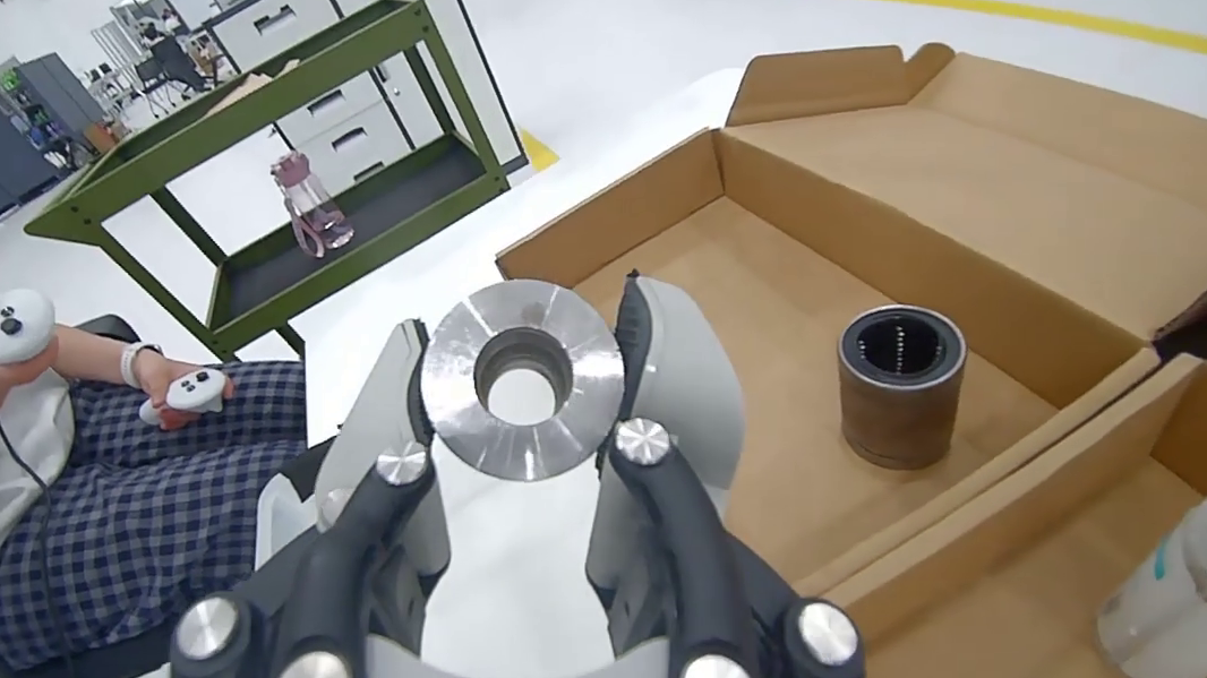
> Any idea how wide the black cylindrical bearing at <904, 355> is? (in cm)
Roughly 5.0 centimeters
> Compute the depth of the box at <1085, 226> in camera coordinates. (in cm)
Roughly 26.6 centimeters
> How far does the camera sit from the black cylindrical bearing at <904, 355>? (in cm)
Roughly 26.3 centimeters
